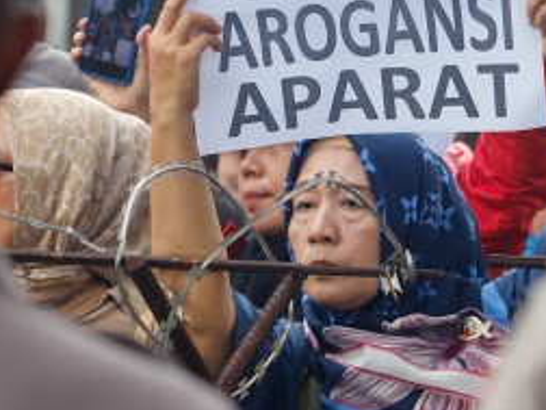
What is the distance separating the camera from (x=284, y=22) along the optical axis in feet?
16.8

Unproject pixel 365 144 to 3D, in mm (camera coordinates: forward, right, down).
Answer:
(5117, 179, -118)

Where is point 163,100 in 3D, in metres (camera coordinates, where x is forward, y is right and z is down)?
(4.91, -0.20, -0.19)

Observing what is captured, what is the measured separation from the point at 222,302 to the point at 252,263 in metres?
0.39

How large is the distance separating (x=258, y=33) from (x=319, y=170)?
291 millimetres

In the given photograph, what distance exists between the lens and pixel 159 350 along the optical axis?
14.5ft

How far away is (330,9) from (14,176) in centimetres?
70

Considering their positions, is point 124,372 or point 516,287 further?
point 516,287

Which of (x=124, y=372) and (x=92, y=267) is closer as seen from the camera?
(x=124, y=372)

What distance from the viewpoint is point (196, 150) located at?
4.88m

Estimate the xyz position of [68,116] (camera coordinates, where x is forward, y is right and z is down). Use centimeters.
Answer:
(524, -41, -18)

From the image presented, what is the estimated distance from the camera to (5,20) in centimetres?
224

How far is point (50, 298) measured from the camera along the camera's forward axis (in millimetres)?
5071

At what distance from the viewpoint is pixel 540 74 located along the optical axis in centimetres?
506

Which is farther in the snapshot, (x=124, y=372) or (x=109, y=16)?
(x=109, y=16)

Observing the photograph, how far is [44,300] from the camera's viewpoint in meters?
5.06

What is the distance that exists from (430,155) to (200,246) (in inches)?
26.7

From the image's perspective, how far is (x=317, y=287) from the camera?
4.77 meters

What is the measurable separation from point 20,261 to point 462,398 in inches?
34.2

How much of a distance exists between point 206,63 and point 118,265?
2.71 ft

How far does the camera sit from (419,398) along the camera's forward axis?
15.7ft
